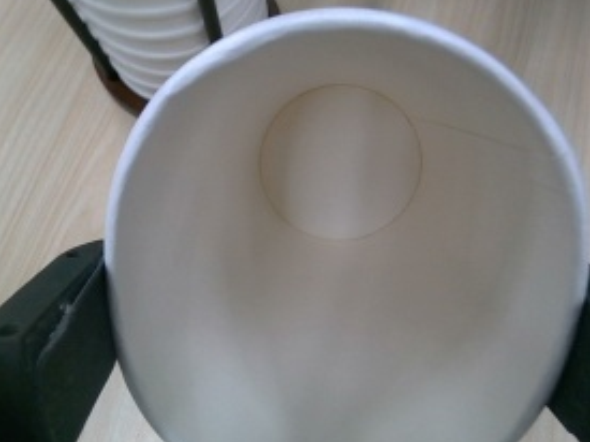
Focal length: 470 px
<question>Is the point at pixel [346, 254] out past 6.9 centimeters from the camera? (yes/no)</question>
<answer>Yes.</answer>
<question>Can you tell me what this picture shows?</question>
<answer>A view down into an empty white paper cup held between two dark gripper fingers, with a ridged white object behind it on a light wood-grain surface.</answer>
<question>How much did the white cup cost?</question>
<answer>The photo can't tell me that.</answer>
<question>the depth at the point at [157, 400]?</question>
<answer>8 centimeters or so.</answer>
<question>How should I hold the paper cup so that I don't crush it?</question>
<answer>Grip it gently by the sides.</answer>
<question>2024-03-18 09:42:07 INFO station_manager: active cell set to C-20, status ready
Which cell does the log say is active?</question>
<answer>The log says the active cell is C-20.</answer>
